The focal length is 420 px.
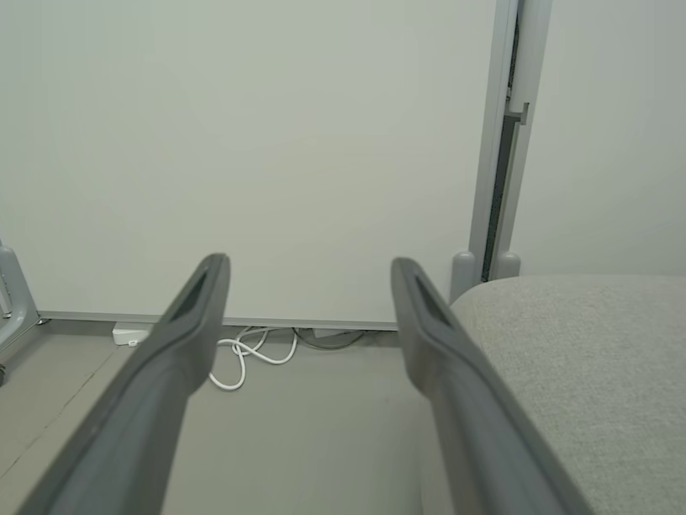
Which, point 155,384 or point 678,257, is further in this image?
point 678,257

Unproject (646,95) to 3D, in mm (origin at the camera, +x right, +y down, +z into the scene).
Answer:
(458, -244, 631)

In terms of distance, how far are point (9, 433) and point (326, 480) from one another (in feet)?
1.89

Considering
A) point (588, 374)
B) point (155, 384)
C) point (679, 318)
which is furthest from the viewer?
point (679, 318)

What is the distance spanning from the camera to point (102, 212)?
773 millimetres

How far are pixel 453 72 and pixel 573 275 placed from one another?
13.76 inches

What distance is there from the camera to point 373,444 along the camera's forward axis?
2.251 ft

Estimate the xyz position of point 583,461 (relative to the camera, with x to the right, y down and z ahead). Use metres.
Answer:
(0.148, 0.126, 0.263)

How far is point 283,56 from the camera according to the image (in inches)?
24.90

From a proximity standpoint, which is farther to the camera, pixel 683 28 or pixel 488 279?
pixel 488 279

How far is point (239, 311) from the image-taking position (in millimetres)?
860

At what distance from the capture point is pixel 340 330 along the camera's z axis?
3.075ft

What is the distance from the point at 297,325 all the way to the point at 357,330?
0.16 meters

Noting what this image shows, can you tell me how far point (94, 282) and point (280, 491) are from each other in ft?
1.91

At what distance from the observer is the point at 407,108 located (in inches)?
26.00

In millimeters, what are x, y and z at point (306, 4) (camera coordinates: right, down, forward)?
(-55, -378, 599)

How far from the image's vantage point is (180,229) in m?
0.78

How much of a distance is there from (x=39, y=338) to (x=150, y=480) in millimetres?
1126

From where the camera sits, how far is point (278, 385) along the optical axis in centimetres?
80.5

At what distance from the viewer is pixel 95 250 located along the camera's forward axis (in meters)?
0.81

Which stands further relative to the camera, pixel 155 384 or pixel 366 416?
pixel 366 416

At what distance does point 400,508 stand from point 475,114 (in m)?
0.60

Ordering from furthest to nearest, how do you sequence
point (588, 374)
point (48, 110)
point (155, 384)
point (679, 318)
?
point (48, 110) > point (679, 318) > point (588, 374) > point (155, 384)
